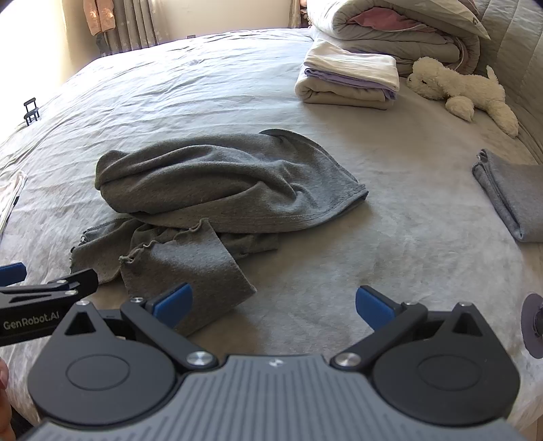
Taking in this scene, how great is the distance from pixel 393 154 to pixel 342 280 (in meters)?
0.24

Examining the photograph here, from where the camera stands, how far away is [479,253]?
0.765ft

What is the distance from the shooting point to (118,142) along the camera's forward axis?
1.344ft

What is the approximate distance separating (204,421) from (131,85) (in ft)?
3.07

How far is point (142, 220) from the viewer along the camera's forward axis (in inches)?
9.52

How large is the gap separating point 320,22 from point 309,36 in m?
0.42

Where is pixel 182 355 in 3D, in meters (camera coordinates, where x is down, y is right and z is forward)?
(0.036, -0.025, 0.059)

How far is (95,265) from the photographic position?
236mm

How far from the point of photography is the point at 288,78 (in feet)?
1.83

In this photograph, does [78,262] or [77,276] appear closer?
[77,276]

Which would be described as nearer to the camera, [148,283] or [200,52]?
[148,283]

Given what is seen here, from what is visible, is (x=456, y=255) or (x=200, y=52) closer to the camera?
(x=456, y=255)

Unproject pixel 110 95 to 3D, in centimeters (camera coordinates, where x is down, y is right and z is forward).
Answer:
(-43.5, -54.8, 63.0)

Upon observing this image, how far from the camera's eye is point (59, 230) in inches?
10.84

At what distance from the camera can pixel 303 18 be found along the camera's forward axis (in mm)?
1698

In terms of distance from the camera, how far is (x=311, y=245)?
0.25 metres

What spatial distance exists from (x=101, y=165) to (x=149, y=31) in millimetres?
2624
